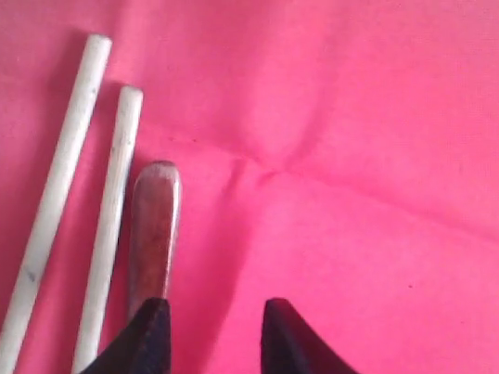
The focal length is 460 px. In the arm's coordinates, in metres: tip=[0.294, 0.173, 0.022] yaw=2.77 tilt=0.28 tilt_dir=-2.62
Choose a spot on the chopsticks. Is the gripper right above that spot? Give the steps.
Chopsticks: pixel (109, 213)
Going straight down, the gripper lands at: (198, 291)
Gap right in the image ~ -0.029 m
Gap up in the image ~ 0.026 m
Image right, in the arm's axes = (cos(yaw), sin(yaw)) = (cos(2.77), sin(2.77)) = (-0.932, 0.363)
Image up, in the arm's axes = (-sin(yaw), cos(yaw)) = (-0.363, -0.932)
Move = gap right * image right + gap up * image up = -0.029 * (-0.932, 0.363) + 0.026 * (-0.363, -0.932) = (0.018, -0.035) m
New position = tip + move = (0.294, 0.173) + (0.018, -0.035) = (0.312, 0.138) m
Distance to move = sqrt(0.018**2 + (-0.035)**2) = 0.039 m
Lined up (within 0.02 m)? 0.039 >= 0.02, so no
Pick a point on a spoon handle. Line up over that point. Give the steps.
Spoon handle: pixel (153, 232)
Going straight down, the gripper lands at: (198, 291)
Gap right in the image ~ -0.016 m
Gap up in the image ~ 0.021 m
Image right, in the arm's axes = (cos(yaw), sin(yaw)) = (cos(2.77), sin(2.77)) = (-0.932, 0.363)
Image up, in the arm's axes = (-sin(yaw), cos(yaw)) = (-0.363, -0.932)
Move = gap right * image right + gap up * image up = -0.016 * (-0.932, 0.363) + 0.021 * (-0.363, -0.932) = (0.007, -0.025) m
New position = tip + move = (0.294, 0.173) + (0.007, -0.025) = (0.301, 0.148) m
Distance to move = sqrt(0.007**2 + (-0.025)**2) = 0.026 m
Lined up before the move (within 0.02 m)? 0.026 >= 0.02, so no
